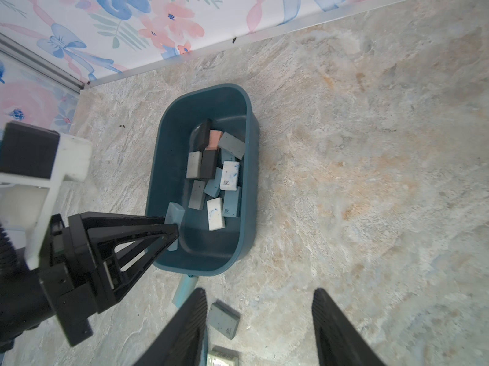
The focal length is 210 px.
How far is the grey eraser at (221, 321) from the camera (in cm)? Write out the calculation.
Actual span ≈ 2.9 cm
Edges: (217, 329), (229, 311)
Span in pixels = √((229 - 217)² + (329 - 311)²) = 22 px
Distance = focal length × actual span / span in pixels = 210 × 2.9 / 22 = 27.7 cm
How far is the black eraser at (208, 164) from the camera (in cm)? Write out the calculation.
Actual span ≈ 4.5 cm
Edges: (206, 179), (211, 150)
Span in pixels = √((211 - 206)² + (179 - 150)²) = 29 px
Distance = focal length × actual span / span in pixels = 210 × 4.5 / 29 = 32.6 cm
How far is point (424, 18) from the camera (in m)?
0.276
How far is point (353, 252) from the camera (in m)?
0.249
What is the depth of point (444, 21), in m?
0.266
